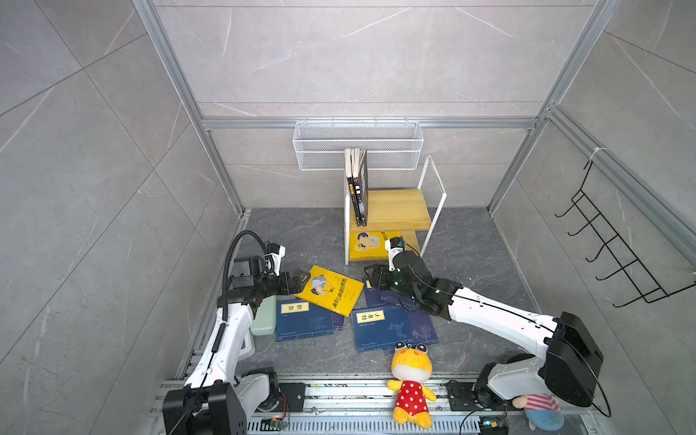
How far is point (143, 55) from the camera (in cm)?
70.7
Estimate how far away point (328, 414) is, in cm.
72.5
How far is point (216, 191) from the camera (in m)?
1.080
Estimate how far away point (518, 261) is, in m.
1.109
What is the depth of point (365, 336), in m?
0.853
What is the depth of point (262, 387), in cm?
62.1
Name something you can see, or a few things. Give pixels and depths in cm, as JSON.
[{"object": "black wolf cover book", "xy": [365, 207], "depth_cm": 83.9}, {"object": "yellow plush toy red dress", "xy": [411, 364], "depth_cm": 73.6}, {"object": "blue book", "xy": [380, 328], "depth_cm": 86.7}]
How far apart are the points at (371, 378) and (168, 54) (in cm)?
112.9
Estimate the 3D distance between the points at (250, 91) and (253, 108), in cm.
5.8
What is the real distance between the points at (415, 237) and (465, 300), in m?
0.555
